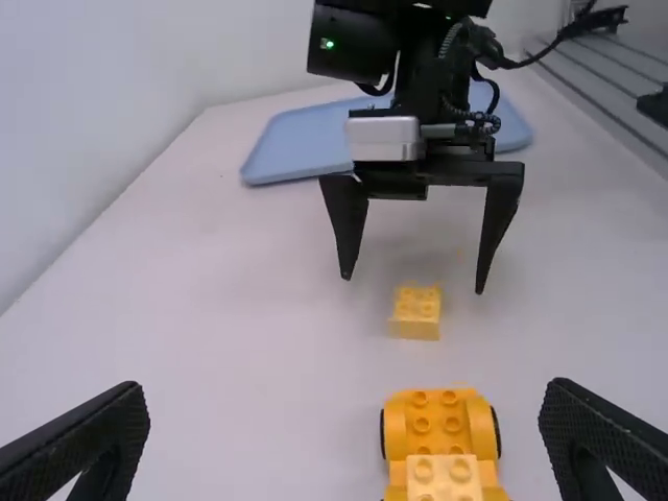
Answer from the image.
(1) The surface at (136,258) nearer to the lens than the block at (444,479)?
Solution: no
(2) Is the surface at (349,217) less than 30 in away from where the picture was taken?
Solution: yes
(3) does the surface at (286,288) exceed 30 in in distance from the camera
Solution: no
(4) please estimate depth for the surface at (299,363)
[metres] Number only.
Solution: 0.294
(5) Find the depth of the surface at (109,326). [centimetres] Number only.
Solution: 36.6
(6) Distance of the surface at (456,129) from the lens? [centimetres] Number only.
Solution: 23.8
